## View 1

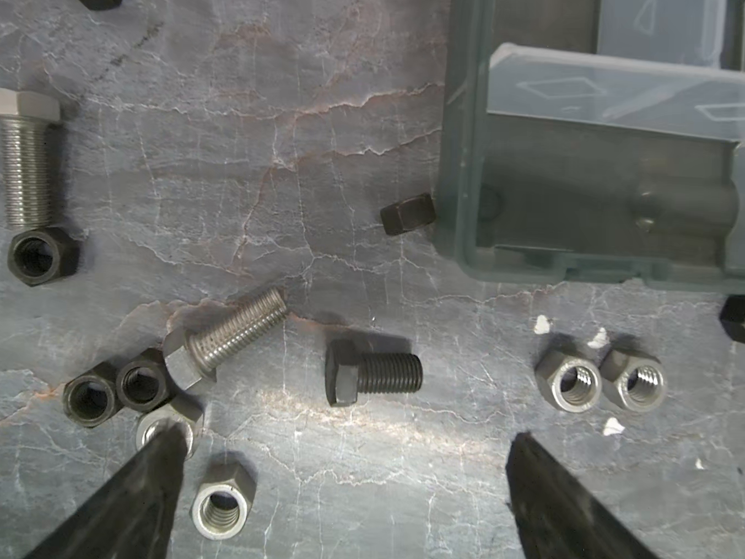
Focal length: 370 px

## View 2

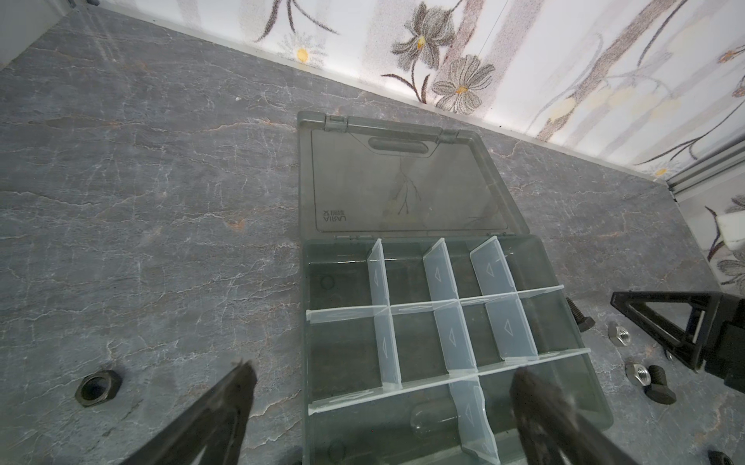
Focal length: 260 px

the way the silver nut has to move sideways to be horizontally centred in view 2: left.
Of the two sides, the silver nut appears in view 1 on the left.
